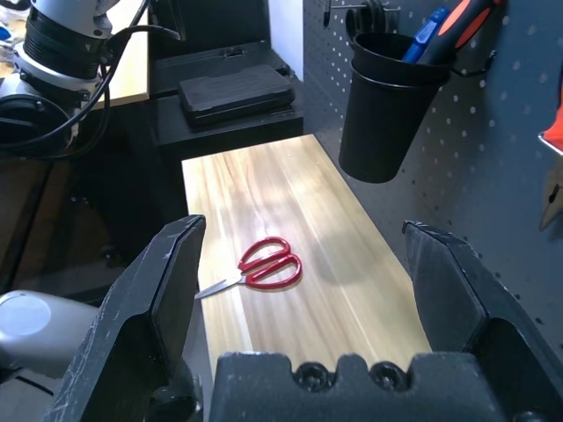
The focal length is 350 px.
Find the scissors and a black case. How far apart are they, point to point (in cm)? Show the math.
Scissors: at (247, 276), depth ≈ 50.3 cm
Black case: at (257, 90), depth ≈ 107.9 cm
Offset across the image ≈ 47.3 cm
Depth offset = 107.9 − 50.3 = 57.6 cm
Distance = √(offset across the image² + depth offset²) = √(47.3² + 57.6²) = 74.5 cm
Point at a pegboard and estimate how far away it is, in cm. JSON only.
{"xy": [470, 179], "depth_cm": 33.1}
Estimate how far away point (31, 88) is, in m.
0.315
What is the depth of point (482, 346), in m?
0.081
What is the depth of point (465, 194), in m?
0.343
